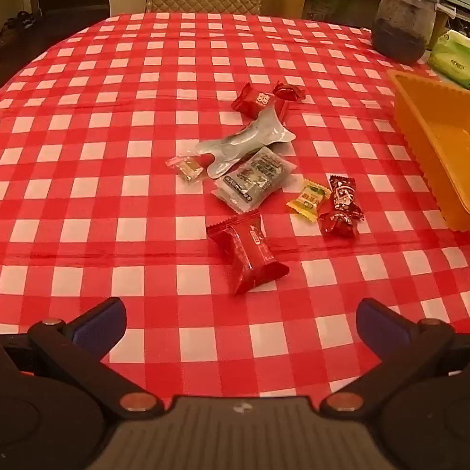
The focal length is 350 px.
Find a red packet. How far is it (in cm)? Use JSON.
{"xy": [249, 253], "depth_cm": 28.2}
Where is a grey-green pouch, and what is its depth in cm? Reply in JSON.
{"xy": [254, 178], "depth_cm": 34.1}
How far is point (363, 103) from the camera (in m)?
0.494
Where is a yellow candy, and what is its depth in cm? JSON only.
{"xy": [306, 200], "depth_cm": 34.4}
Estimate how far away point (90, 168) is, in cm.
35.6
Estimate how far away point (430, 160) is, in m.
0.378
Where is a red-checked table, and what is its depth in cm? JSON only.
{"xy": [62, 209], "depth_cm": 31.8}
